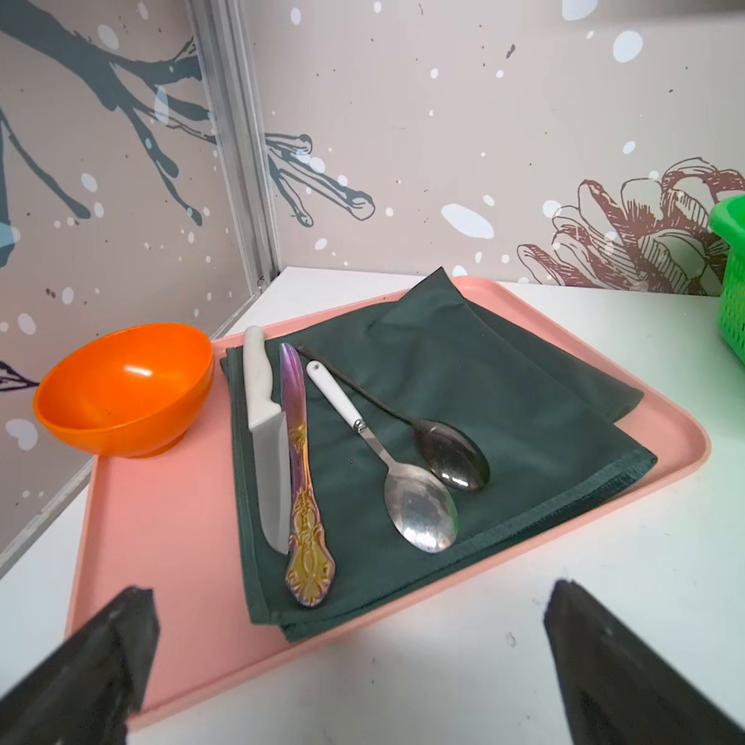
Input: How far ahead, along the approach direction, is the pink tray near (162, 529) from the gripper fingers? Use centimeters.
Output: 12.0 cm.
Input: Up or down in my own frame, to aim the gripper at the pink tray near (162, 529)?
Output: Down.
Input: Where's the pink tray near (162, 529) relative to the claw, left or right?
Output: Left.
